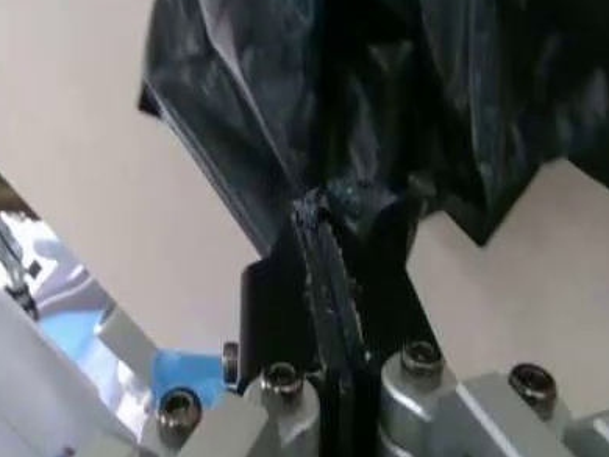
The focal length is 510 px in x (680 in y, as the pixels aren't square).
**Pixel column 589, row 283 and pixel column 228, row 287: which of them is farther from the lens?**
pixel column 228, row 287

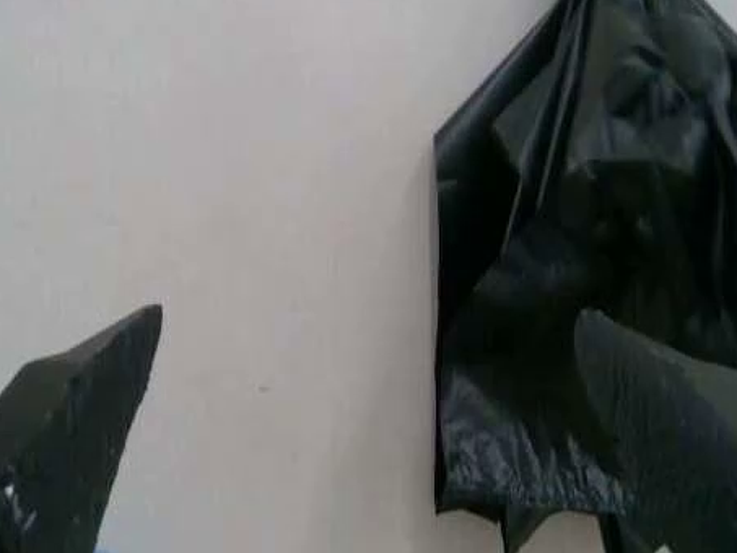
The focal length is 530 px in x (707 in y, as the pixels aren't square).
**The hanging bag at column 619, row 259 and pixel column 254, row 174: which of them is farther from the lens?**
pixel column 254, row 174

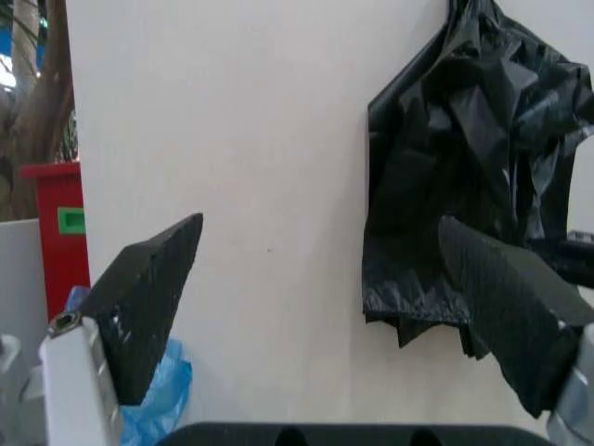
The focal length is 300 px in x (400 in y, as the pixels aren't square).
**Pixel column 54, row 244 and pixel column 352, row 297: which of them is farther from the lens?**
pixel column 54, row 244

